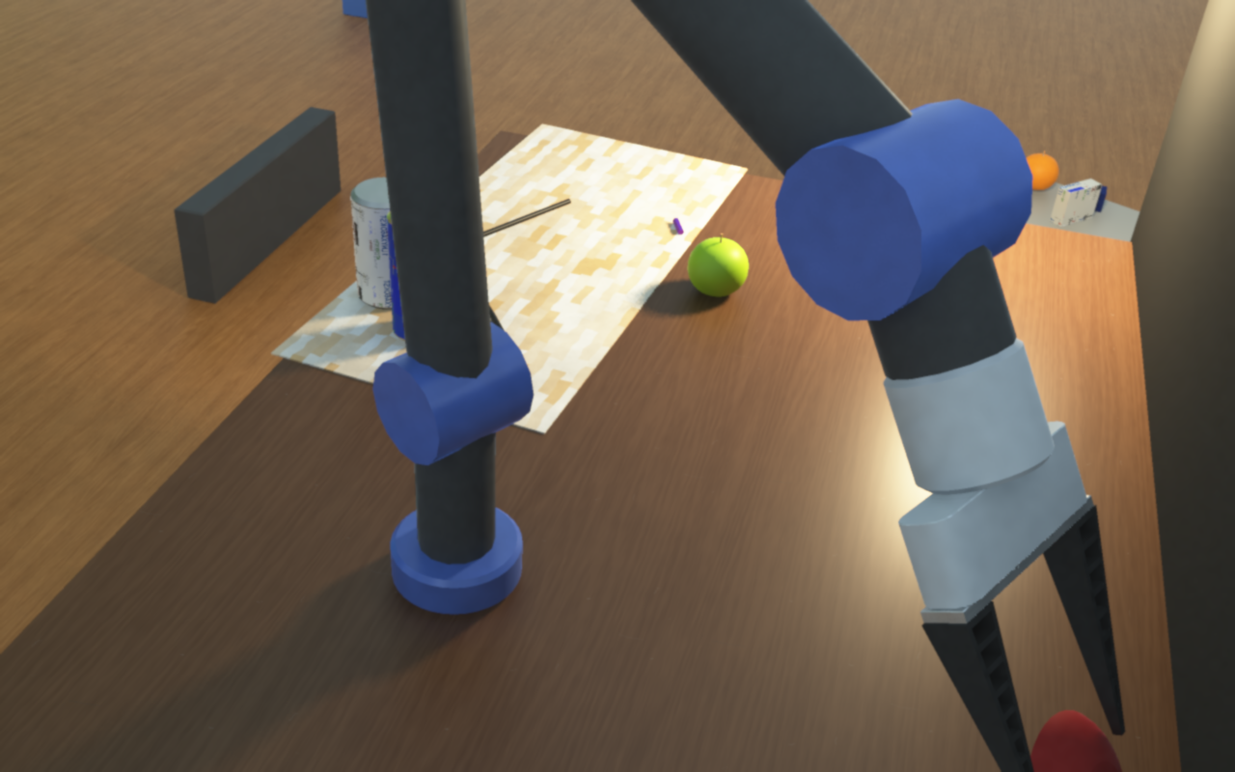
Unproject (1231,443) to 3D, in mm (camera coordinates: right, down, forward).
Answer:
(450, 42, 926)

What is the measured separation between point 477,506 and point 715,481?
10.30 inches

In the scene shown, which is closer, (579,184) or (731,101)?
(731,101)

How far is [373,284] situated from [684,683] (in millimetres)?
574

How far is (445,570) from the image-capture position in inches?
37.33

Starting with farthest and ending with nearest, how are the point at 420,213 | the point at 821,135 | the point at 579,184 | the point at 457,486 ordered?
the point at 579,184, the point at 457,486, the point at 420,213, the point at 821,135

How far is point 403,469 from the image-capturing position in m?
1.099

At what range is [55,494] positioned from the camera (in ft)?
7.236

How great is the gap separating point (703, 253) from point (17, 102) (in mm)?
2912

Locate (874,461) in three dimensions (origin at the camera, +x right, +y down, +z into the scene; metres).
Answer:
(0.233, 0.069, 1.147)

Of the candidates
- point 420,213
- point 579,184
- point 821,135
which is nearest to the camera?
point 821,135

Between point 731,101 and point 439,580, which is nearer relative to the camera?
point 731,101

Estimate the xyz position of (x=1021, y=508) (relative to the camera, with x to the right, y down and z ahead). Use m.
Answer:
(0.181, 0.055, 0.567)

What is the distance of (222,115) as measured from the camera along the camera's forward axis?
140.24 inches

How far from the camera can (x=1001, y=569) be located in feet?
1.806

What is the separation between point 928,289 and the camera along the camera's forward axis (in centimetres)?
53.1

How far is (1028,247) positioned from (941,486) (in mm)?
1036

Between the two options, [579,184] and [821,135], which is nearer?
[821,135]

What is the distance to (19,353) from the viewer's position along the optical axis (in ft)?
8.364

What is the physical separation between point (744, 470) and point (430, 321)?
0.390 meters

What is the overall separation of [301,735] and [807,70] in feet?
1.871

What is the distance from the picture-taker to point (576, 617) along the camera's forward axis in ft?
3.166

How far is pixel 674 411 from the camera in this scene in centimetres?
119.3
